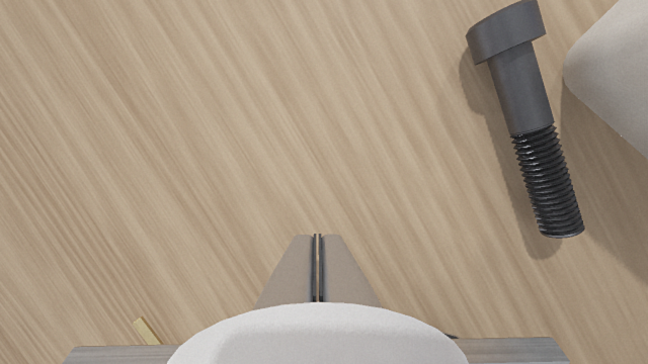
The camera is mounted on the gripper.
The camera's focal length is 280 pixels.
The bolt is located 8 cm from the end effector's fingertips.
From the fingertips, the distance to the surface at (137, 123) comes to 10 cm.
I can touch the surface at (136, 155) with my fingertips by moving 8 cm left, 2 cm up and 4 cm forward.
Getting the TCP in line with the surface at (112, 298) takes 11 cm left and 6 cm down.
